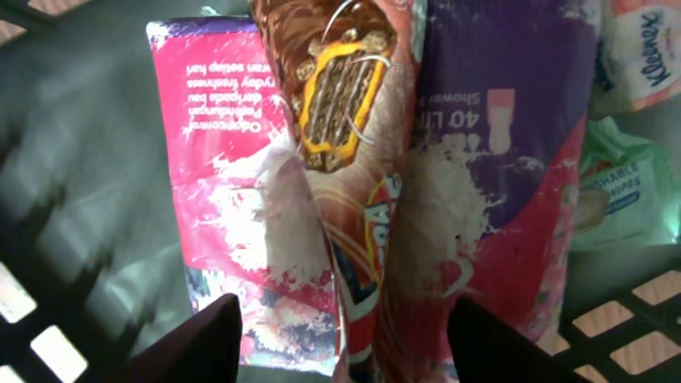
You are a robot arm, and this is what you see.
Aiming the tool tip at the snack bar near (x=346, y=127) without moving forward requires 0.1 centimeters right and 5.1 centimeters up.
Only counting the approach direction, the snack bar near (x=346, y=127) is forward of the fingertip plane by 0.7 centimeters.
